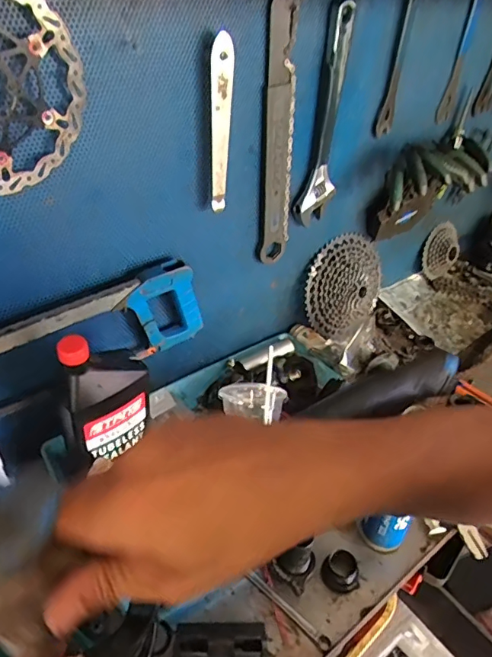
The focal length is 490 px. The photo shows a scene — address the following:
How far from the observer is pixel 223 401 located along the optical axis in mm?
676

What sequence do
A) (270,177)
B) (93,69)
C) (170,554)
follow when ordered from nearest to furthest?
1. (170,554)
2. (93,69)
3. (270,177)

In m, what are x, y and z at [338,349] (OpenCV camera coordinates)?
(0.162, 0.037, 0.849)

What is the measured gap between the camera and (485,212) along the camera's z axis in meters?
1.173

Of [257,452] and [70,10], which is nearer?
[257,452]

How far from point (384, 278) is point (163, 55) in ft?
2.213

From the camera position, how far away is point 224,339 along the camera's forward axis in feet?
2.790

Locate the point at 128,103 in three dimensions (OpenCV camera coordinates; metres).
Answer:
(-0.124, -0.238, 0.514)

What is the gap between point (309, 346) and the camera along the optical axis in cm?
86.1

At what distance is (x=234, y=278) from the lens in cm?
76.4

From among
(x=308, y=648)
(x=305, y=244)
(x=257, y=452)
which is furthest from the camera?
(x=305, y=244)

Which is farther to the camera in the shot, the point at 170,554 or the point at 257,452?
the point at 257,452

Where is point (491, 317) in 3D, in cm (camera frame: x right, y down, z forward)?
(50.7, -2.3, 100.4)

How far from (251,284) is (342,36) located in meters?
0.364

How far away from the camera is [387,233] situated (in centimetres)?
90.0

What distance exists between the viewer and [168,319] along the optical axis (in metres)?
0.689

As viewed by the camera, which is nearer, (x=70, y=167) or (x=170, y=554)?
(x=170, y=554)

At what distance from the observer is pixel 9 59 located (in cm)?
40.6

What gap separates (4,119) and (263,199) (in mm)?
348

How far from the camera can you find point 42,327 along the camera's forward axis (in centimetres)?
54.0

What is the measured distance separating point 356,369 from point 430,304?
0.305 m

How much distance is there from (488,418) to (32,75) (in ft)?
1.483

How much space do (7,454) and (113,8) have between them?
21.05 inches
